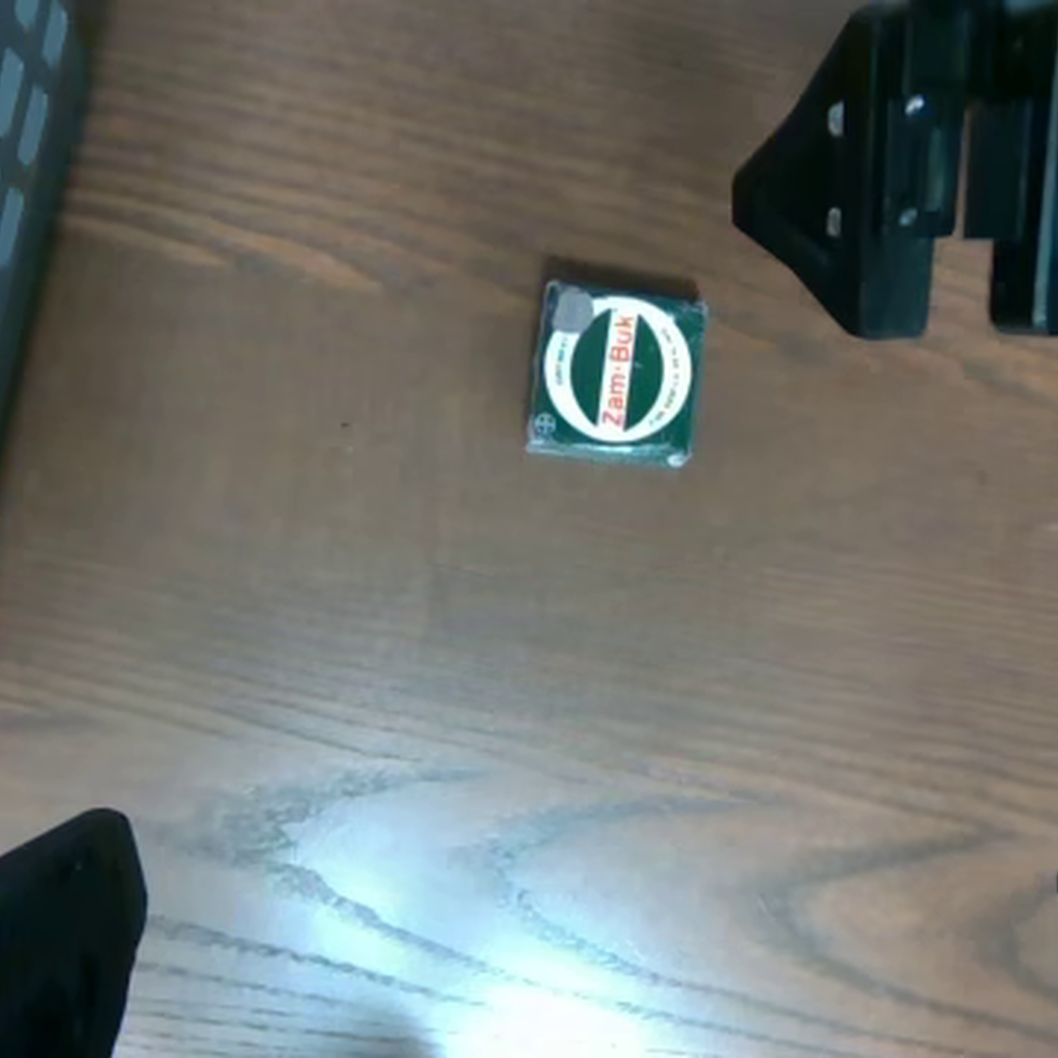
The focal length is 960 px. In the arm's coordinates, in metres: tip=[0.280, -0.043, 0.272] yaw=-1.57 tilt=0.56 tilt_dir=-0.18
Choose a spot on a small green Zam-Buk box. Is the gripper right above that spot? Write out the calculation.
Small green Zam-Buk box: at (624, 339)
Spot straight below the gripper: (511, 684)
Error right in the picture ≈ 0.038 m
Error up in the picture ≈ 0.132 m
Picture right, in the arm's axes = (cos(yaw), sin(yaw)) = (cos(-1.57), sin(-1.57)) = (0.001, -1.000)
Picture up, in the arm's axes = (-sin(yaw), cos(yaw)) = (1.000, 0.001)
Move = error right × picture right + error up × picture up = 0.038 × (0.001, -1.000) + 0.132 × (1.000, 0.001) = (0.132, -0.038) m
Target = tip + move = (0.280, -0.043) + (0.132, -0.038) = (0.412, -0.081) m
Distance to move = √(0.132² + (-0.038)²) = 0.137 m
Lined up (within 0.02 m)? 0.137 ≥ 0.02, so no
